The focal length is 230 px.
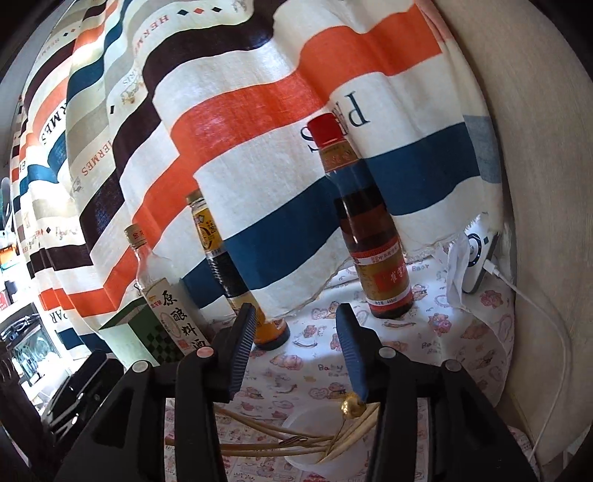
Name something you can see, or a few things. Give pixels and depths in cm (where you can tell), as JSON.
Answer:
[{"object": "wooden fork", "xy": [293, 441], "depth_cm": 18.7}, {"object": "white charger", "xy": [478, 260], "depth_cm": 20.6}, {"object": "gold-tipped utensil", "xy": [350, 406]}]

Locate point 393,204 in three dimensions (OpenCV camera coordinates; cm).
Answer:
(9.9, -4.7, 21.5)

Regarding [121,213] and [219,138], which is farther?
[121,213]

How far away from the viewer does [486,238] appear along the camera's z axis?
19.6cm

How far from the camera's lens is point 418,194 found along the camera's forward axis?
195mm

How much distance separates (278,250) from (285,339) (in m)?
0.156

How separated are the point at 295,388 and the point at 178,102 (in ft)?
1.269

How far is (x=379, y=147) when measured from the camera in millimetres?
188

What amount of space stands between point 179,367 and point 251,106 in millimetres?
248

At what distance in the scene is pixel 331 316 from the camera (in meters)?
0.333

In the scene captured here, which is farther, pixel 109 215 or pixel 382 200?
pixel 109 215

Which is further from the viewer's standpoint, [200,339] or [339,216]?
[200,339]

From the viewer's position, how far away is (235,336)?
3.43 inches

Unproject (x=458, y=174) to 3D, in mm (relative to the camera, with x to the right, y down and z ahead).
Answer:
(179, -83, 195)

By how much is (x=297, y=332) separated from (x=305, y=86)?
0.338m

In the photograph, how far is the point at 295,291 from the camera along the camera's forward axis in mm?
248

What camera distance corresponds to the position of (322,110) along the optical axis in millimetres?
229

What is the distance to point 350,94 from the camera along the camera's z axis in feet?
0.562
